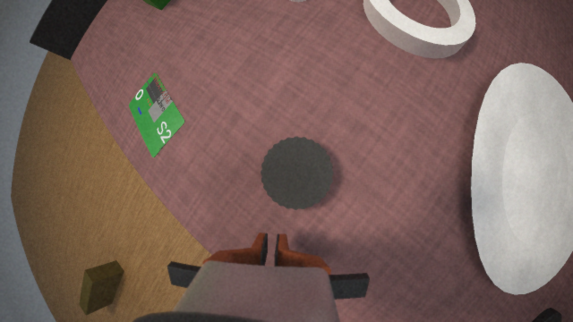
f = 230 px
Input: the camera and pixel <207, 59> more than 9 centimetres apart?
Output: yes
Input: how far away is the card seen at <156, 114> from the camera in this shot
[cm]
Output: approx. 20.7 centimetres
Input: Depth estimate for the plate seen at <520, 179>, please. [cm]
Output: approx. 12.6 centimetres
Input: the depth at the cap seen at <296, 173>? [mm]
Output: approx. 160 millimetres
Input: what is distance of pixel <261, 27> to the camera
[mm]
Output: approx. 190 millimetres
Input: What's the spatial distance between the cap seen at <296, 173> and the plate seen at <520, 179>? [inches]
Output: approx. 8.3 inches
